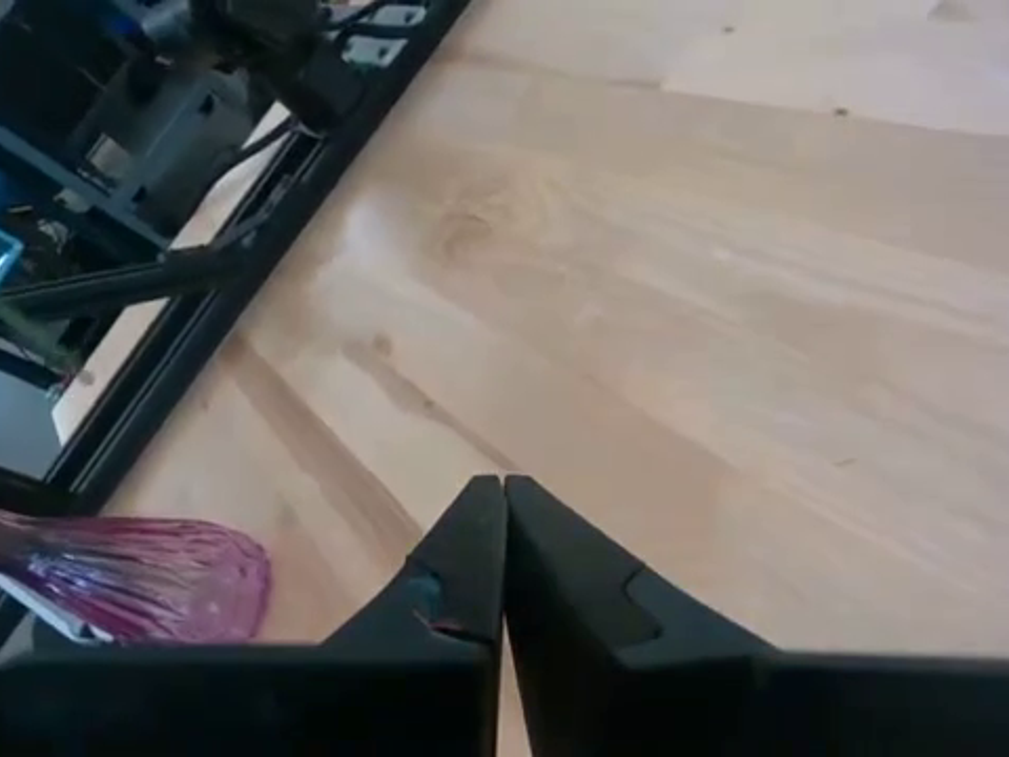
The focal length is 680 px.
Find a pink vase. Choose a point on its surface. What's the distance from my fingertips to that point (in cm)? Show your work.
Where the fingertips would meet: pixel (507, 497), depth ≈ 10.9 cm
Pink vase: pixel (160, 579), depth ≈ 31.4 cm
Ahead = object depth − fingertip depth = 31.4 − 10.9 = 20.5 cm
Right of the fingertips ≈ -14.1 cm
Down from the fingertips ≈ 7.3 cm
Total distance = √(ahead² + right² + down²) = √(20.5² + (-14.1)² + 7.3²) = 25.9 cm
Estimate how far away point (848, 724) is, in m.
0.035
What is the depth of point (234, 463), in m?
0.409
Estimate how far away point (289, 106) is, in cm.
45.9
